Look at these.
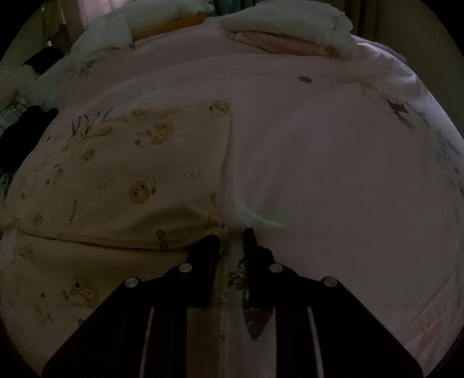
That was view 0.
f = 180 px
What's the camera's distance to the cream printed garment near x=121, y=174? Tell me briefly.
Around 5.5 inches.
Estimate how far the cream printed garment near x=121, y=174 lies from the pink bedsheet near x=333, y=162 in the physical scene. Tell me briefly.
Roughly 7.1 inches.
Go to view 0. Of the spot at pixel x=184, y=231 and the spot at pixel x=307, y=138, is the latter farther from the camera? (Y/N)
Y
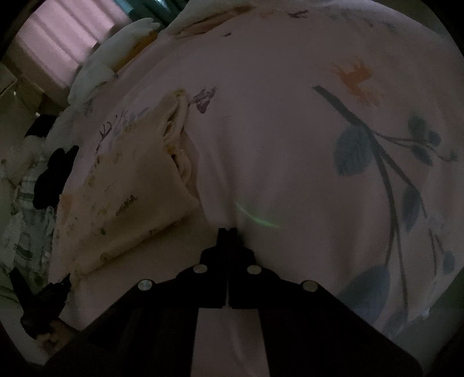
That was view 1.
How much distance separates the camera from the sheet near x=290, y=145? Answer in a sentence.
The sheet near x=290, y=145 sits about 4.9 inches away.
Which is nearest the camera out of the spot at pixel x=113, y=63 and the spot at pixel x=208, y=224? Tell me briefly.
Going with the spot at pixel x=208, y=224.
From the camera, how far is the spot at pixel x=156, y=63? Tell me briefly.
Roughly 16.7 inches from the viewpoint.
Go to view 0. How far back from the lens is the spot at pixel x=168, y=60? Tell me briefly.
11.5 inches.
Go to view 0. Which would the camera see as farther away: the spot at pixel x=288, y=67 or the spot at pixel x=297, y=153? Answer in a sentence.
My answer is the spot at pixel x=288, y=67.
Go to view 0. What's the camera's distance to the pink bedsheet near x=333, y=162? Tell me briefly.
Maybe 5.1 inches.
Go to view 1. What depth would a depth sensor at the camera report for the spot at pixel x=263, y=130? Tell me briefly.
Roughly 5.5 inches from the viewpoint.
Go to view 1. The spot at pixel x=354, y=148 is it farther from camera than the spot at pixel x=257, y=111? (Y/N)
N
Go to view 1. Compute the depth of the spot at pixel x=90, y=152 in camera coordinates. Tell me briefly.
16.6 inches from the camera.
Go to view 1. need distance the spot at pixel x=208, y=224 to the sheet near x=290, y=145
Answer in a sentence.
They're about 3.3 inches apart.
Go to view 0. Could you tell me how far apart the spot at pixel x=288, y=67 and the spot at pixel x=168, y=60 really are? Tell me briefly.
9.7 inches
